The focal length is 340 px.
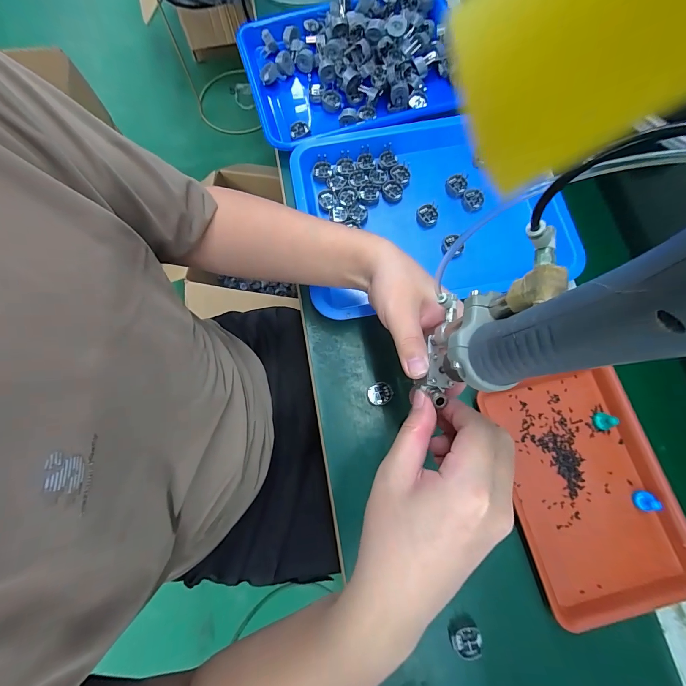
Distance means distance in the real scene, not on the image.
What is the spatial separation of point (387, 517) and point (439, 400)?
0.085m

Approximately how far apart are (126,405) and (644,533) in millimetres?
499

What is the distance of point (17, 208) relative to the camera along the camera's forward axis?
16.8cm

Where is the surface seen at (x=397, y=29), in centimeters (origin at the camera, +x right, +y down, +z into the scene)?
(7.6, -43.8, 46.9)

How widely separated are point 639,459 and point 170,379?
0.484 metres

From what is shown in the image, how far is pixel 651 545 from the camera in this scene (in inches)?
13.50

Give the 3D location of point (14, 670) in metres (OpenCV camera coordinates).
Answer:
(-0.161, 0.160, 0.165)

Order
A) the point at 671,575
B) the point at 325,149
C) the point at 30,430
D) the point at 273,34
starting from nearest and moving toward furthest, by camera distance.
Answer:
1. the point at 30,430
2. the point at 671,575
3. the point at 325,149
4. the point at 273,34

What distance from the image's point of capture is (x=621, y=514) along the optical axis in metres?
0.354

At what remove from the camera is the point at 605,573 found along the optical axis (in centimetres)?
33.8

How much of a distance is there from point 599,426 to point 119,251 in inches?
19.11

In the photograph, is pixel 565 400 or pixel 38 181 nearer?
pixel 38 181

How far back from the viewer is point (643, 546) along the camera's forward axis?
0.343 metres

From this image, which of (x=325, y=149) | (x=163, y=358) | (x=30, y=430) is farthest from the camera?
(x=325, y=149)

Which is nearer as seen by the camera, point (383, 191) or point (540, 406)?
point (540, 406)

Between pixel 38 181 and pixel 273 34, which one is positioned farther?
pixel 273 34

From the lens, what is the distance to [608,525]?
351 mm

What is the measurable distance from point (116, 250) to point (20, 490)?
147mm

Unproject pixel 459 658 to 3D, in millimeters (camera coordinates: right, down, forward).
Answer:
(110, 298, 318)

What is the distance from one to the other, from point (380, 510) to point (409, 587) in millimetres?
40

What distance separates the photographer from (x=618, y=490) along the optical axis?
36.0 cm

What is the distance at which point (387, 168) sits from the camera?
463 millimetres

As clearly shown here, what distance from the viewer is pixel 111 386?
0.219 m
